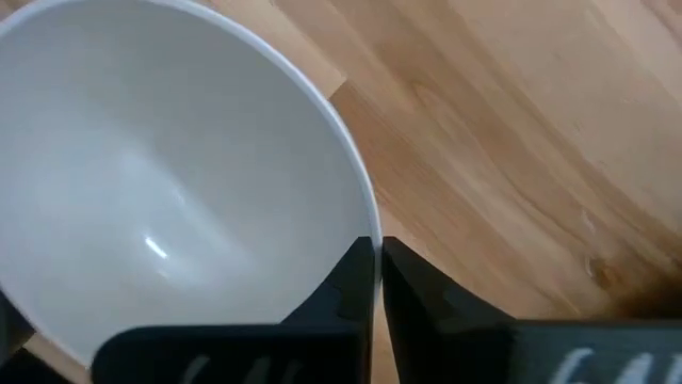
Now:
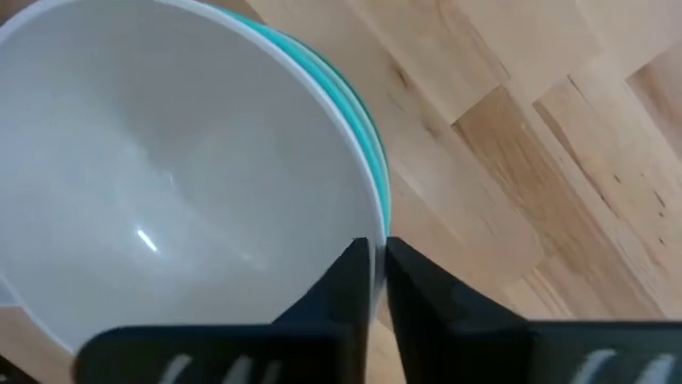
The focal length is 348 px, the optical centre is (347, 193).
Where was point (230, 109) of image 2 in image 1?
out of view
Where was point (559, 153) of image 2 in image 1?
out of view
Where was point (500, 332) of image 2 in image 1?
on the gripper
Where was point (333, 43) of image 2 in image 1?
out of view
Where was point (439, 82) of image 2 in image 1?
out of view
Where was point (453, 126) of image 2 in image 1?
out of view
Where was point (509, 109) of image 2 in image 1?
out of view
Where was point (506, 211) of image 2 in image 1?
out of view
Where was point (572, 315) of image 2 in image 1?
out of view
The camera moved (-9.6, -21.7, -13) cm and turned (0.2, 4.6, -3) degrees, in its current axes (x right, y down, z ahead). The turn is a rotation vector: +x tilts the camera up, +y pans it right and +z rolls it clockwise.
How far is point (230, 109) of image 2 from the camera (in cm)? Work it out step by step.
Match in image 1: out of view, so can't triangulate
Depth ≈ 14.1 cm
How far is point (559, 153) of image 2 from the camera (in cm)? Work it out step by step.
Match in image 1: out of view, so can't triangulate
Depth ≈ 22.1 cm
